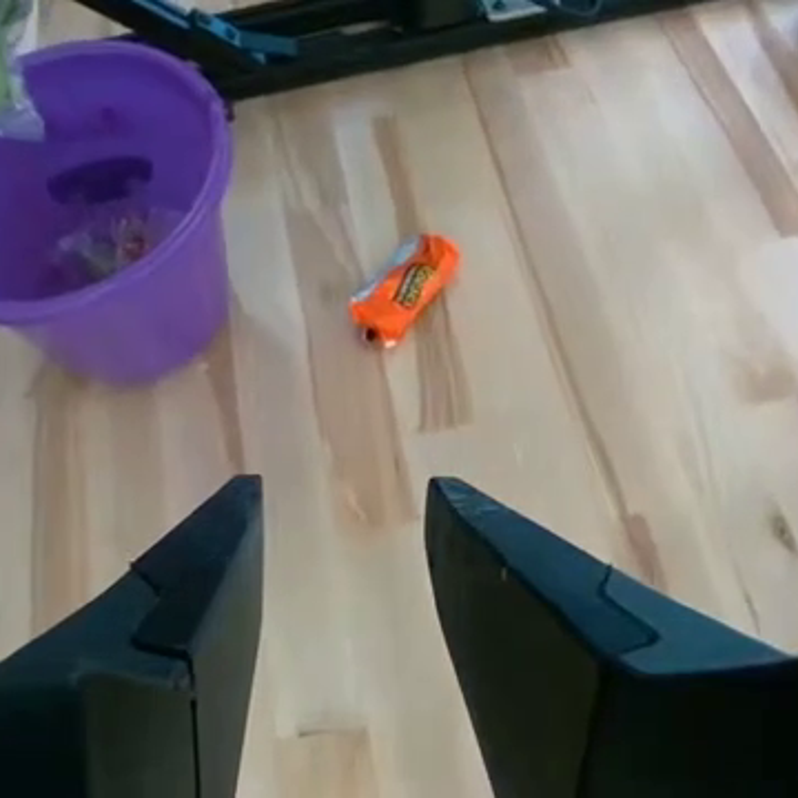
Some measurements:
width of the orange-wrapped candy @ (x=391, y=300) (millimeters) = 32
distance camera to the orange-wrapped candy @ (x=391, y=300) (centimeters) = 41.7
